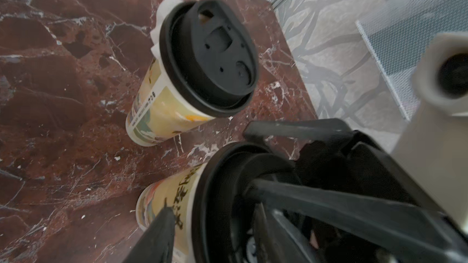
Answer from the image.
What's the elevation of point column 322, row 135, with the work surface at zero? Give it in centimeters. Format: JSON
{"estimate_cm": 20.3}
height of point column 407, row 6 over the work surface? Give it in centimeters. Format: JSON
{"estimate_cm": 29.1}
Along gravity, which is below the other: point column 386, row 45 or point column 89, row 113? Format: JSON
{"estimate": "point column 89, row 113"}
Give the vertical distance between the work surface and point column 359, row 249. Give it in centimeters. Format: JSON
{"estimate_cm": 21.7}
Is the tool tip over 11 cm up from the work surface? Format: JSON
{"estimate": true}
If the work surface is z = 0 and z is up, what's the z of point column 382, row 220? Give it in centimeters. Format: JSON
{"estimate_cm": 23.3}
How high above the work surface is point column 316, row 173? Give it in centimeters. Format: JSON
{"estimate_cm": 18.3}
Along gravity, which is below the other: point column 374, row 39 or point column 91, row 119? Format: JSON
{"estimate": "point column 91, row 119"}
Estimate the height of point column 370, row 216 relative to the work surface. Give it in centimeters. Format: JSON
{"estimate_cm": 23.0}
